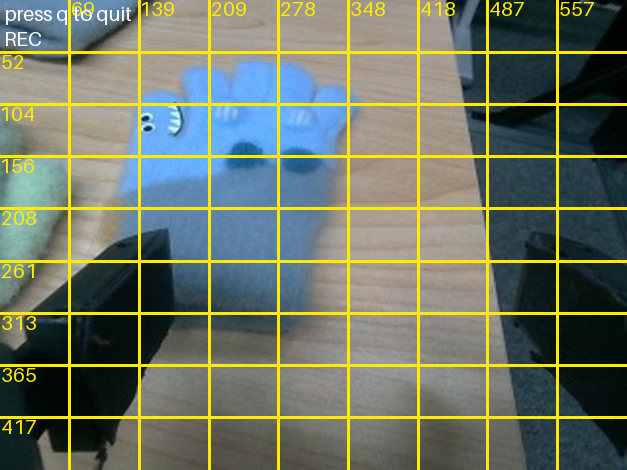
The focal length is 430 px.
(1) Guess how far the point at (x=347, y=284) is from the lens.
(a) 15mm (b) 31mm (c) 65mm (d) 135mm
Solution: d
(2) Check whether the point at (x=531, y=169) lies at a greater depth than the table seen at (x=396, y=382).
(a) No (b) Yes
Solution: b
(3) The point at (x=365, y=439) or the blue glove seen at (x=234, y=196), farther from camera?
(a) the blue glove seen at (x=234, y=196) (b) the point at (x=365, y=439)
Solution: a
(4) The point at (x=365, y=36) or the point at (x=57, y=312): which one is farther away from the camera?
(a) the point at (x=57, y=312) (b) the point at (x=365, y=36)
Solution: b
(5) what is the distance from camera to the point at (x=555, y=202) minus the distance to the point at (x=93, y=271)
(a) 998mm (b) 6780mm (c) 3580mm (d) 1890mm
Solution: a
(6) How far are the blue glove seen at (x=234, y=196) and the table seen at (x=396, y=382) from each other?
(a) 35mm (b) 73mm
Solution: b
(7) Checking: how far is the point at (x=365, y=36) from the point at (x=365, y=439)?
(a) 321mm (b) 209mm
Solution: b
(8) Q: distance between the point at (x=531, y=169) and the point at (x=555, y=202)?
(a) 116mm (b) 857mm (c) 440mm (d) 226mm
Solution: a
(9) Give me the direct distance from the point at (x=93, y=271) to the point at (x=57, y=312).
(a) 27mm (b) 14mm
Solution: b
